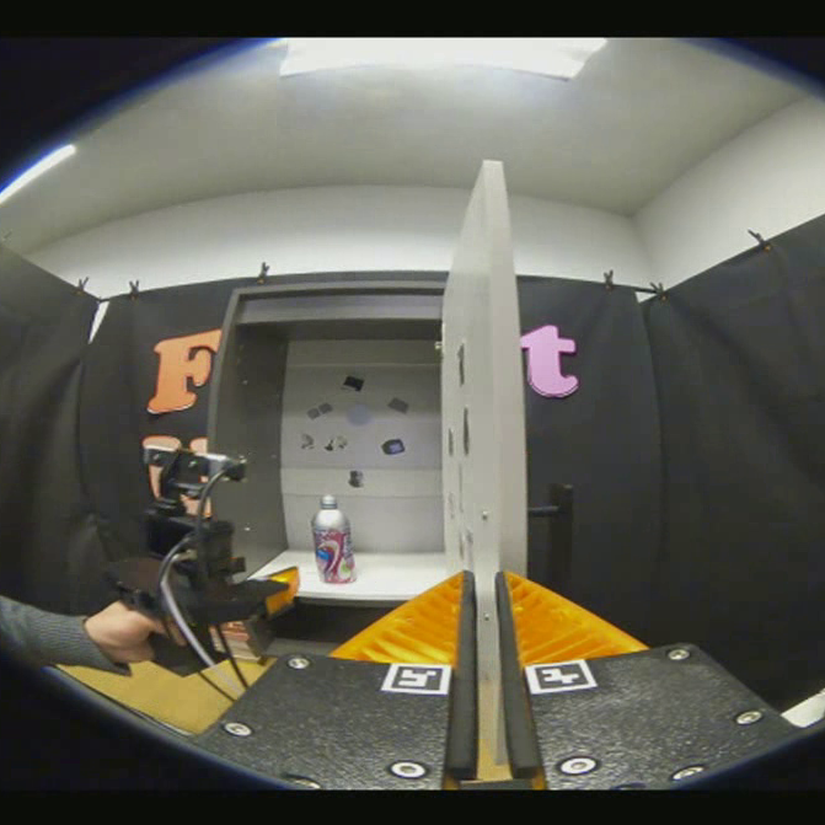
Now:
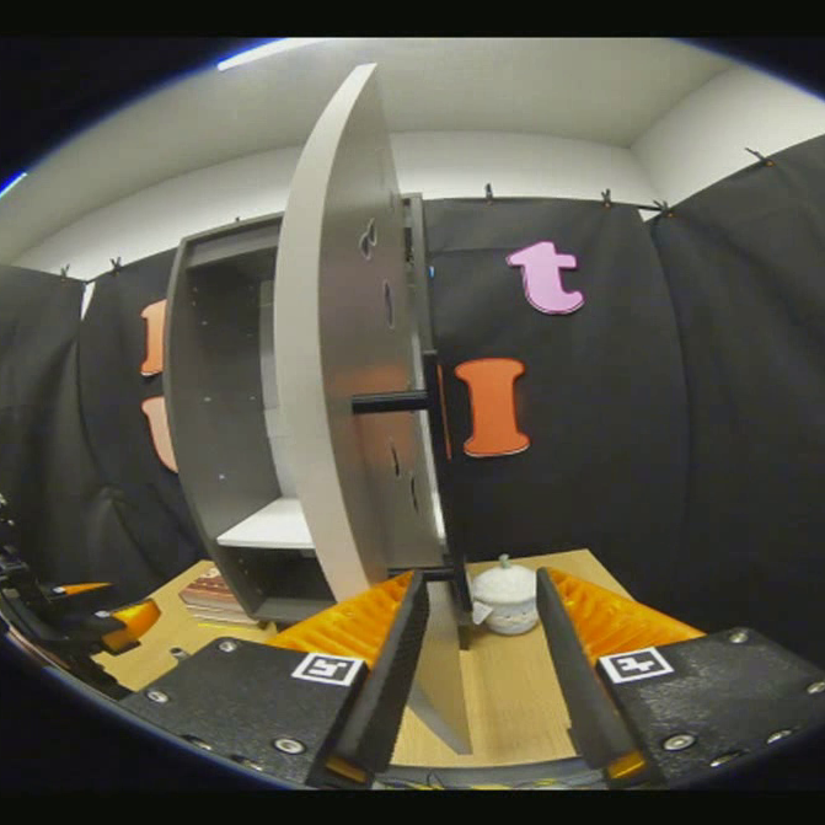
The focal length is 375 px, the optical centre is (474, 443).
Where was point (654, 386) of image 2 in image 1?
[636, 464]
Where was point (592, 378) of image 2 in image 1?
[581, 456]
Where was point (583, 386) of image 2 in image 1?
[573, 464]
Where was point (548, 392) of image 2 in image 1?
[542, 469]
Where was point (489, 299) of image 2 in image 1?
hidden
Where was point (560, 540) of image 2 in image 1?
hidden
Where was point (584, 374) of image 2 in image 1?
[575, 453]
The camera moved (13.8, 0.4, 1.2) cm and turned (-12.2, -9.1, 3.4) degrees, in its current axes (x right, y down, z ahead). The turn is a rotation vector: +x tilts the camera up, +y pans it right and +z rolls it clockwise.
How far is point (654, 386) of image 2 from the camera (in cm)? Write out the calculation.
Same point in image 1: (636, 464)
Lens distortion: too large to triangulate
Estimated depth ≈ 88.6 cm
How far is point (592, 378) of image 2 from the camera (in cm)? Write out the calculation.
Same point in image 1: (581, 456)
Lens distortion: too large to triangulate
Estimated depth ≈ 88.1 cm
